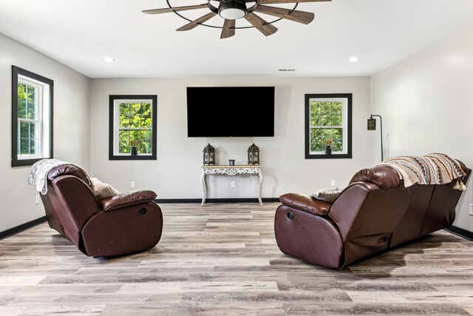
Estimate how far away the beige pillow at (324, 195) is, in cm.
238.5
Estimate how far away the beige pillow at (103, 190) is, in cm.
271.8
